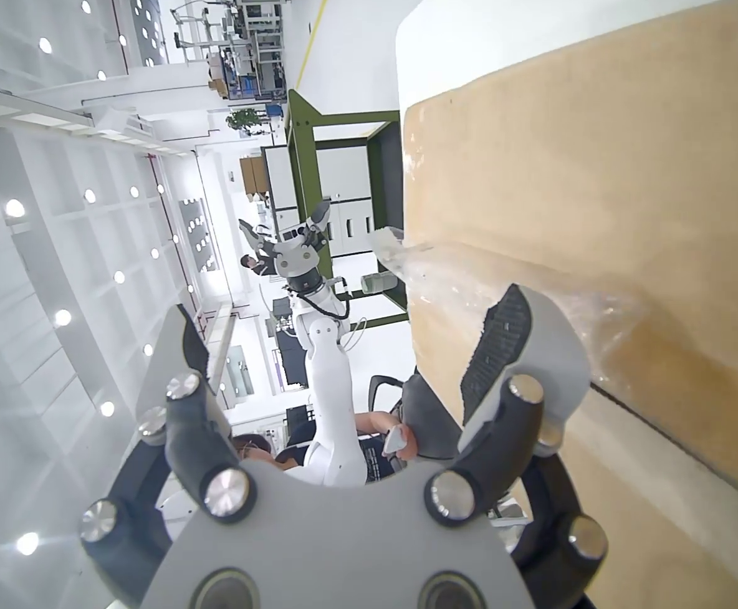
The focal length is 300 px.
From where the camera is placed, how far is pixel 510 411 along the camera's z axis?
0.072m

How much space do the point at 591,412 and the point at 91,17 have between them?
781.4 centimetres

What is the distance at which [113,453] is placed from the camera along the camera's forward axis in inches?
162.82

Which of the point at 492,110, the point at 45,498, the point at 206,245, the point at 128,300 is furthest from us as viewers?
the point at 206,245

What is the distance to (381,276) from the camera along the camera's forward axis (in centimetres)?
125.1

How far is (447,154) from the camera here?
171 millimetres

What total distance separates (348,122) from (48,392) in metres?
5.169

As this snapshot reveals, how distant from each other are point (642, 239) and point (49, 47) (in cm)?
672.1

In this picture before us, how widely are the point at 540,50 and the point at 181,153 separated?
23.995ft

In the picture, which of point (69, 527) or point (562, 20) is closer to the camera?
point (562, 20)

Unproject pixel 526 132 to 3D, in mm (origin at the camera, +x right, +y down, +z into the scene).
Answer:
(64, -70, 118)

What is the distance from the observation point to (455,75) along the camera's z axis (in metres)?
0.377

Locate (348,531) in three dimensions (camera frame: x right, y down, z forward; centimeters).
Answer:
(-0.4, 4.2, 5.4)

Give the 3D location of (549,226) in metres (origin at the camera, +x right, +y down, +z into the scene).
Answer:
(0.072, -0.031, 0.120)

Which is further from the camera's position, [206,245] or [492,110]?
[206,245]

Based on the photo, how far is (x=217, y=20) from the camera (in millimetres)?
4209

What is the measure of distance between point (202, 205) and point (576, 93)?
7.180 metres

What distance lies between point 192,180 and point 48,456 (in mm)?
5237

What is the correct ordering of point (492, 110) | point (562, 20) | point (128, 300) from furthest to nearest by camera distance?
point (128, 300) > point (562, 20) > point (492, 110)

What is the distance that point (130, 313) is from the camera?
15.788 feet

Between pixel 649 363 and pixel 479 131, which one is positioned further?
pixel 479 131

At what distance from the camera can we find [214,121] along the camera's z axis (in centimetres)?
541.3

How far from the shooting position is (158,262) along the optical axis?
5.684 m
